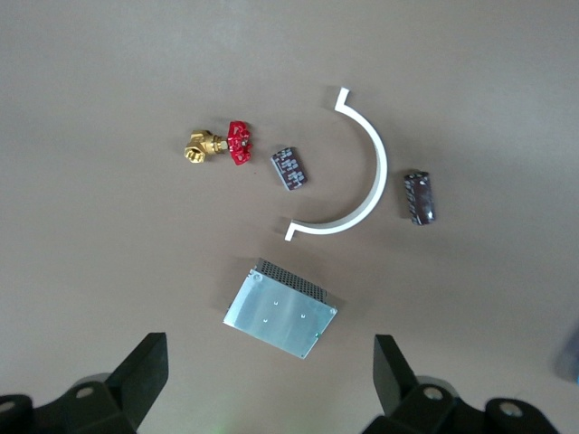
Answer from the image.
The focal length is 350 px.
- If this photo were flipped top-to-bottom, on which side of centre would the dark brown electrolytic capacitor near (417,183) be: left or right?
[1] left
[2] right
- 2
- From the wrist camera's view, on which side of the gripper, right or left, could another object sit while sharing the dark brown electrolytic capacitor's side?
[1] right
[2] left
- 1
